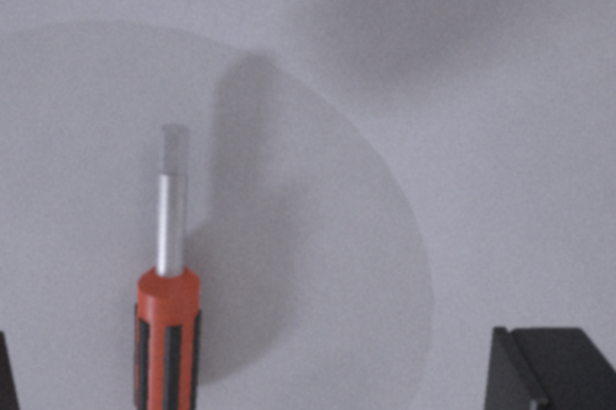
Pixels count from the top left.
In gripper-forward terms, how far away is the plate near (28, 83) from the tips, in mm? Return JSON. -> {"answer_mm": 37}
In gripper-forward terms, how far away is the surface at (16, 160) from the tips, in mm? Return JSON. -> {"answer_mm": 37}
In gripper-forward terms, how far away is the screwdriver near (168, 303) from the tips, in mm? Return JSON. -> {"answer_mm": 23}
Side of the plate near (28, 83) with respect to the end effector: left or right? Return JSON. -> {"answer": "left"}
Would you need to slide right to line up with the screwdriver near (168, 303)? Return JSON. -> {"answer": false}
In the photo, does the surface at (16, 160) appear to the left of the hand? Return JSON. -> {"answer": true}
